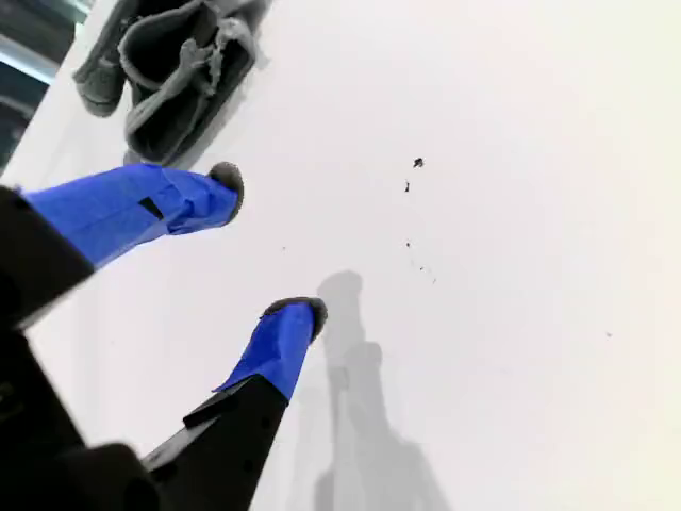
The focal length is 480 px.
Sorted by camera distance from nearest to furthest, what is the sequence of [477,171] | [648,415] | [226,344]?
[648,415] < [477,171] < [226,344]

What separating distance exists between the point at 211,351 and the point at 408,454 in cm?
10.7

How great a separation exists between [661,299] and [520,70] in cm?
7.6

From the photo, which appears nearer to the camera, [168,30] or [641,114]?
[641,114]

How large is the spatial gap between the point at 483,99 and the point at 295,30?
0.126 metres

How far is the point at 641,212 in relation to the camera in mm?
112

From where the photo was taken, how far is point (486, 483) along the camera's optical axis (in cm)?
11.8

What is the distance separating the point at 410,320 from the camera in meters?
0.145

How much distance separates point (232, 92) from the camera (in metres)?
0.263

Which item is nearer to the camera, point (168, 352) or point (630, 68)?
point (630, 68)

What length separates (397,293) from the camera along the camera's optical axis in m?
0.151

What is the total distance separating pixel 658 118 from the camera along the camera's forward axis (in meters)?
0.115

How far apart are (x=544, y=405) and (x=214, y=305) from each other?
14.9cm

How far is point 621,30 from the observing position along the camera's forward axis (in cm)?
12.6

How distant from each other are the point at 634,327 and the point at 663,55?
6.8 cm

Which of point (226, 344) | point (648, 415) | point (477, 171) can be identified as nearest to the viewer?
point (648, 415)

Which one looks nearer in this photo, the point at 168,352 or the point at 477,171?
the point at 477,171

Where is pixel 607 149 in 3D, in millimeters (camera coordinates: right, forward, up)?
(66, 121, 26)

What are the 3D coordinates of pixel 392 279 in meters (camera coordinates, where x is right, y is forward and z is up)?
(0.015, 0.153, -0.008)

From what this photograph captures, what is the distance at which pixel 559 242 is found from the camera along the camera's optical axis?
0.400 feet

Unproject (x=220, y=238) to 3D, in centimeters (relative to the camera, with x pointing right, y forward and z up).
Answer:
(-5.9, 22.9, 0.8)

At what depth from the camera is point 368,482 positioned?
0.140 m

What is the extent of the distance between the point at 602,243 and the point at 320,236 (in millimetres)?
97
